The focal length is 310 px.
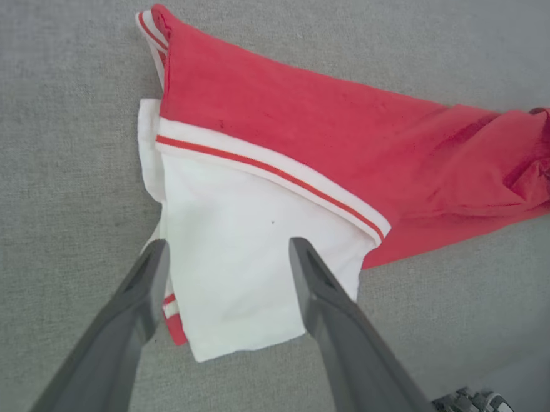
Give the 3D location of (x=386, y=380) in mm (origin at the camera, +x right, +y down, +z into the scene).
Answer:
(22, 34, 61)

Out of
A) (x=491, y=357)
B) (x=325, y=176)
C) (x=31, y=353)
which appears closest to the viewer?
(x=31, y=353)

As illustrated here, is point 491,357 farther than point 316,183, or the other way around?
point 491,357

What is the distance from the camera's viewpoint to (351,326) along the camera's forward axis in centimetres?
7.3

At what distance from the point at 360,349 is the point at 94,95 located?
0.196m

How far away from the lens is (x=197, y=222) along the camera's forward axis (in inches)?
6.64

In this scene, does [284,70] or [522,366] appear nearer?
[284,70]

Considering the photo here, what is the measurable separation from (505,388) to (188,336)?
1.062 feet

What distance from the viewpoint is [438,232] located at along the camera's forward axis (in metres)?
0.271

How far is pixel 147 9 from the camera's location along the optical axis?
0.669 feet

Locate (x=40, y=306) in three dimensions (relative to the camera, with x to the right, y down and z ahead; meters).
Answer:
(-0.127, 0.055, 0.148)

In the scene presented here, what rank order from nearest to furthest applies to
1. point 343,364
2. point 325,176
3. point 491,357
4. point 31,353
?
point 343,364 < point 31,353 < point 325,176 < point 491,357

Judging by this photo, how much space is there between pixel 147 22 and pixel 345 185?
170 mm

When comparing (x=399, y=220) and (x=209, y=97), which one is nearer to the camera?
(x=209, y=97)

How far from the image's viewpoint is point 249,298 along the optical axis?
0.178 metres

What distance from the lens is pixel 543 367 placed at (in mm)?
337

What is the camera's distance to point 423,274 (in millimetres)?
276

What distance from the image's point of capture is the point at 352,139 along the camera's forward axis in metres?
0.230

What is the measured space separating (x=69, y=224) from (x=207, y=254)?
0.080m

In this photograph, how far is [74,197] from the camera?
0.162m

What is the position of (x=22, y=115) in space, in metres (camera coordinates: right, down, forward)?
(-0.144, -0.052, 0.158)

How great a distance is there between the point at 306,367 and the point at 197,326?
3.77 inches

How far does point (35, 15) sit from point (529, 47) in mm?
552
